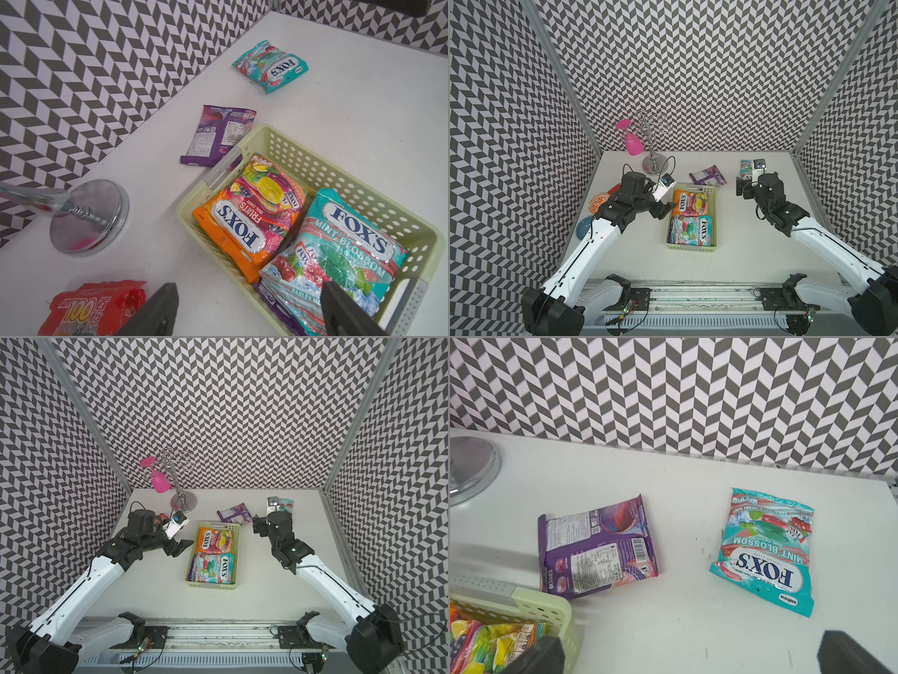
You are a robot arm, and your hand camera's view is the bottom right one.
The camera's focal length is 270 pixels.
I need the approach-axis distance from the fingertips to the purple bag at (x=599, y=546). Answer in inches.
=> 9.4 inches
left or right of the gripper, the purple bag at (x=599, y=546)?
=> Left
